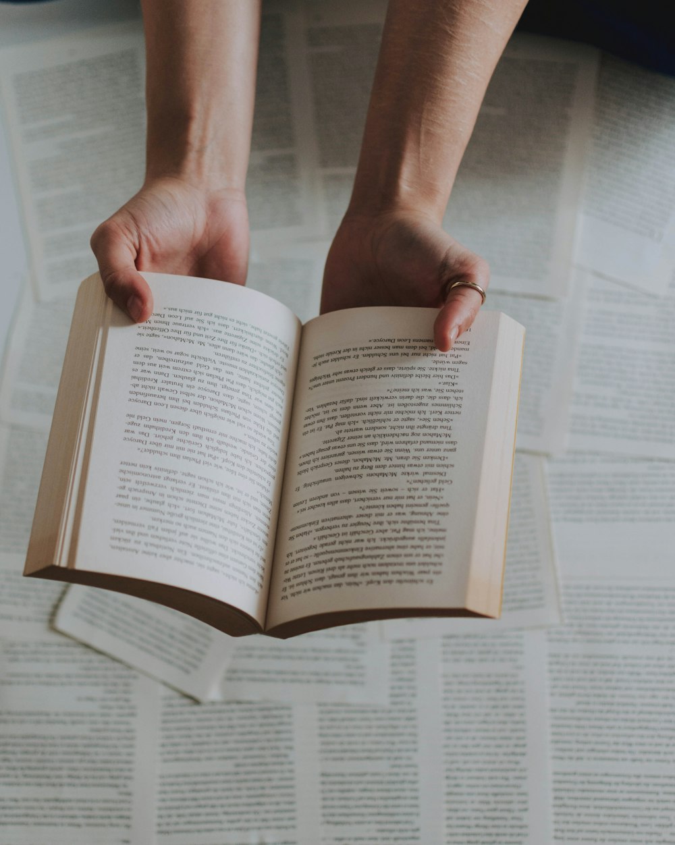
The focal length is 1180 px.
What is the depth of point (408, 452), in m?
0.624
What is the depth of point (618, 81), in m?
0.950
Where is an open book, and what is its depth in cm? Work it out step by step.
Location: (278, 459)
Opposite edges: (48, 449), (511, 472)
Size in the image = √((511 - 48)² + (472 - 449)²) = 464 px
Actual size ≈ 24.5 cm
Distance = focal length × actual size / size in the image = 1180 × 24.5 / 464 = 62.3 cm
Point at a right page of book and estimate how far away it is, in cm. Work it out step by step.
Location: (393, 462)
Opposite edges: (347, 609), (436, 312)
Size in the image = √((436 - 347)² + (609 - 312)²) = 310 px
Actual size ≈ 16.4 cm
Distance = focal length × actual size / size in the image = 1180 × 16.4 / 310 = 62.4 cm
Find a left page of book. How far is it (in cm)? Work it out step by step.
Location: (192, 441)
Opposite edges: (174, 586), (212, 281)
Size in the image = √((212 - 174)² + (586 - 281)²) = 307 px
Actual size ≈ 16.2 cm
Distance = focal length × actual size / size in the image = 1180 × 16.2 / 307 = 62.3 cm
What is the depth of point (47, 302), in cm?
90.6
